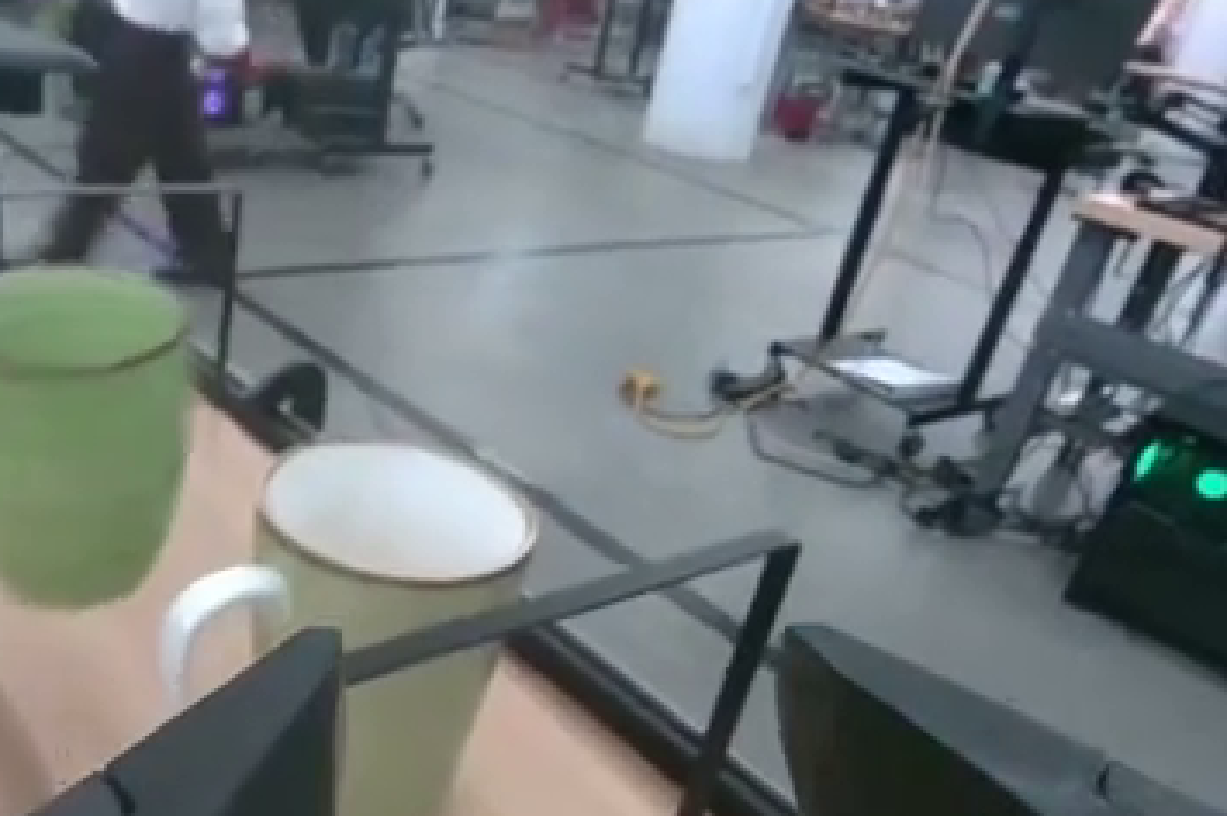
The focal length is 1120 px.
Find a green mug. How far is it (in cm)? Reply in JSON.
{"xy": [57, 423], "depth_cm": 36.0}
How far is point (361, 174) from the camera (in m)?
5.139
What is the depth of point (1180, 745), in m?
2.152
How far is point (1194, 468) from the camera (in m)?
2.409
